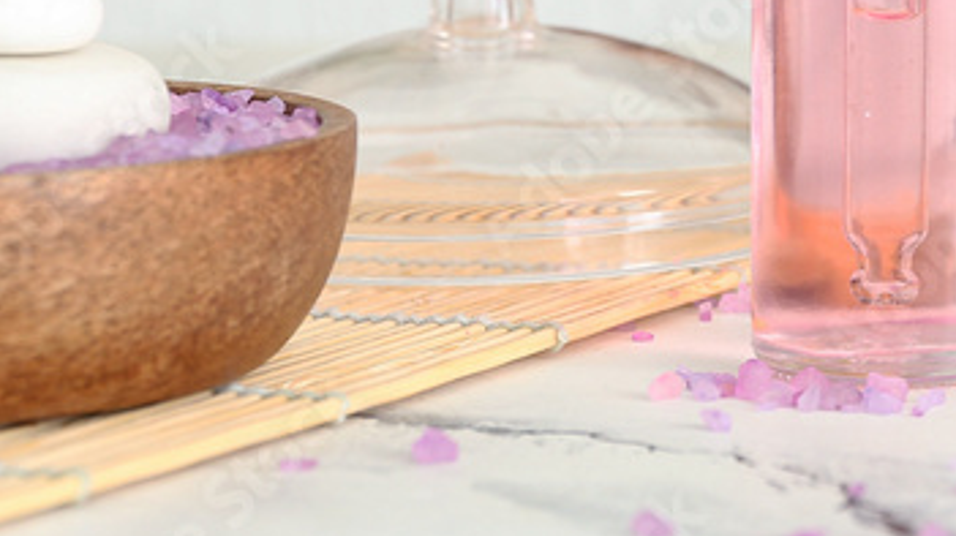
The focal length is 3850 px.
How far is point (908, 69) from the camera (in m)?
0.601
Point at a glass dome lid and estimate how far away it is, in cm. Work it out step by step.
Location: (532, 140)
Opposite edges: (276, 85), (750, 183)
Span in the image = sqrt((750 - 276)**2 + (183 - 85)**2) = 484 px
Physical span ~ 8.6 cm
Depth = focal length * physical span / span in the image = 3850 * 8.6 / 484 = 68.4 cm
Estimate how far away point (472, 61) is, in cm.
69.7
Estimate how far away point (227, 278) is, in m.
0.555
